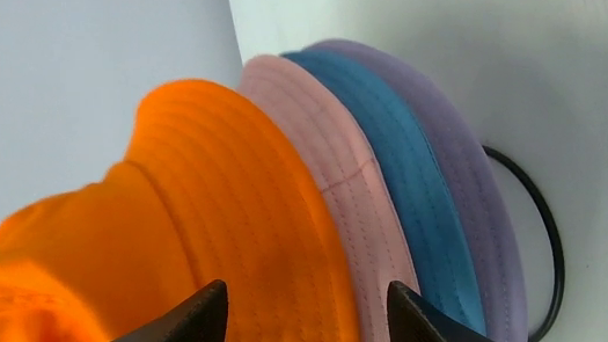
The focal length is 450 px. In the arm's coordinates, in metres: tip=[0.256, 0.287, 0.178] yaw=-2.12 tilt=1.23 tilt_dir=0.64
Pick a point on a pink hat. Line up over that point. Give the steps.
Pink hat: pixel (323, 131)
Spot straight below the gripper: (326, 285)
Error right in the image: about -0.031 m
Error up in the image: about 0.042 m
Image right, in the arm's axes = (cos(yaw), sin(yaw)) = (cos(-2.12), sin(-2.12)) = (-0.522, -0.853)
Image up, in the arm's axes = (-sin(yaw), cos(yaw)) = (0.853, -0.522)
Move = error right * image right + error up * image up = -0.031 * (-0.522, -0.853) + 0.042 * (0.853, -0.522) = (0.052, 0.005) m
New position = tip + move = (0.256, 0.287) + (0.052, 0.005) = (0.308, 0.292) m
Distance to move = sqrt(0.052^2 + 0.005^2) = 0.052 m
Lined up before the move (within 0.02 m)? 0.052 >= 0.02, so no
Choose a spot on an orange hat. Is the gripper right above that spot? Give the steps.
Orange hat: pixel (210, 197)
Spot straight below the gripper: (326, 285)
Error right in the image: about -0.032 m
Error up in the image: about 0.024 m
Image right, in the arm's axes = (cos(yaw), sin(yaw)) = (cos(-2.12), sin(-2.12)) = (-0.522, -0.853)
Image up, in the arm's axes = (-sin(yaw), cos(yaw)) = (0.853, -0.522)
Move = error right * image right + error up * image up = -0.032 * (-0.522, -0.853) + 0.024 * (0.853, -0.522) = (0.037, 0.015) m
New position = tip + move = (0.256, 0.287) + (0.037, 0.015) = (0.293, 0.302) m
Distance to move = sqrt(0.037^2 + 0.015^2) = 0.040 m
Lined up (within 0.02 m)? 0.040 >= 0.02, so no
